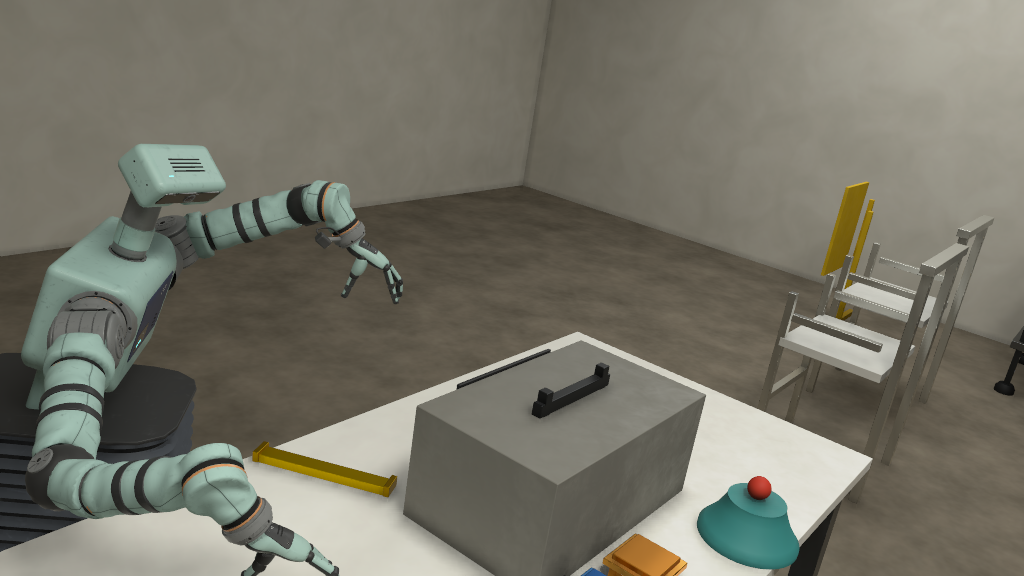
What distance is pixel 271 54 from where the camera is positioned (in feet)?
17.078

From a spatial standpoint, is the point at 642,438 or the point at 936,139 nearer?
the point at 642,438

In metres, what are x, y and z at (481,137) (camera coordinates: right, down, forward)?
(-0.250, -1.231, 7.008)

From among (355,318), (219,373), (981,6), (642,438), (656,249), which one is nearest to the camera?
(642,438)

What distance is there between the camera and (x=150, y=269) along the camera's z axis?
5.328 feet

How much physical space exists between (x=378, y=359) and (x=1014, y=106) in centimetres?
415.5

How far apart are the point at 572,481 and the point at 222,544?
573 mm

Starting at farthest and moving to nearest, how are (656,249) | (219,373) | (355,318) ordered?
(656,249) → (355,318) → (219,373)

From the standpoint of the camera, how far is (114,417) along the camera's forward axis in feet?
5.459

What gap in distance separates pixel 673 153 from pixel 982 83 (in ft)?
7.114

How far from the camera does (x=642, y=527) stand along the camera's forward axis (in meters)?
1.598

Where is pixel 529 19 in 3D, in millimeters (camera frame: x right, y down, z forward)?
(143, -2193, 6996)

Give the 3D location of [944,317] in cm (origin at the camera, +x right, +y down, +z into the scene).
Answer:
(286.6, 19.5, 567.6)

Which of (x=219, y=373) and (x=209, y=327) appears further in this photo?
(x=209, y=327)

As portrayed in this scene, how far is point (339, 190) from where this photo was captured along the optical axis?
159.7 centimetres

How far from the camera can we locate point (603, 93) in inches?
275.09

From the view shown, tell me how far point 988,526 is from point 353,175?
4.381 meters

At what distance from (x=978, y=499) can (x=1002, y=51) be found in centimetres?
305.7

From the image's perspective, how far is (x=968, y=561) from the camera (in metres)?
3.068

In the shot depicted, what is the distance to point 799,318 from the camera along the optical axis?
10.856 feet

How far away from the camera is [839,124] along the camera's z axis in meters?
5.876

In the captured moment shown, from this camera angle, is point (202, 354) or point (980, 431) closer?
point (202, 354)

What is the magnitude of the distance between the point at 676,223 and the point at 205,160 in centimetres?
551.4
